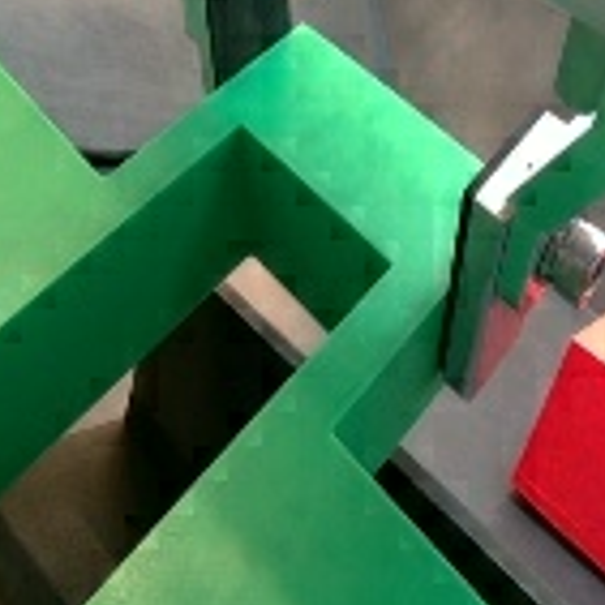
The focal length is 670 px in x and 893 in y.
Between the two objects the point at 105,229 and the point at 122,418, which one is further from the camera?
the point at 122,418

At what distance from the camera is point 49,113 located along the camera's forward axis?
31.6 centimetres

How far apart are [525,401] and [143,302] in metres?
0.24

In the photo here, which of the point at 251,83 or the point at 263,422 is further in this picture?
the point at 251,83

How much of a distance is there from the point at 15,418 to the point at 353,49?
1.548ft

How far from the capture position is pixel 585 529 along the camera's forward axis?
23.6 centimetres

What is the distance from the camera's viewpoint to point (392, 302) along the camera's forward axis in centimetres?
12.0

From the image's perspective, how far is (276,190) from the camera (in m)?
0.14

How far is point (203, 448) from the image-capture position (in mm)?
169

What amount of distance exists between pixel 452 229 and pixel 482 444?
166 millimetres

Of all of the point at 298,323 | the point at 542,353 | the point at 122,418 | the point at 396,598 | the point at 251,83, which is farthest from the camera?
the point at 542,353

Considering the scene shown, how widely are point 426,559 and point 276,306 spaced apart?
210mm

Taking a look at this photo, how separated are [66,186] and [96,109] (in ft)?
0.71

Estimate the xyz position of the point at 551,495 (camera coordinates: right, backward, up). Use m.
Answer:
(0.093, -0.243, -0.054)

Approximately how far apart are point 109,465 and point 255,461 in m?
0.08

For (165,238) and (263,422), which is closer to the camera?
(263,422)

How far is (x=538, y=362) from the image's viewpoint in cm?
38.1

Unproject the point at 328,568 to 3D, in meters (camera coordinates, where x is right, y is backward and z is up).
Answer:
(0.004, -0.094, -0.029)

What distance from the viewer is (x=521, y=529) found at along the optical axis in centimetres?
23.9

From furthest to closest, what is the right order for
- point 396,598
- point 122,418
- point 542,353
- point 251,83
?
1. point 542,353
2. point 122,418
3. point 251,83
4. point 396,598

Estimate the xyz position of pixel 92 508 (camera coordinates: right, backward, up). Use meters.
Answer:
(-0.050, -0.158, -0.037)

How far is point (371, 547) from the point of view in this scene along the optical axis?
9.6 cm

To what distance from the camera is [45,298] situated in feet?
0.40
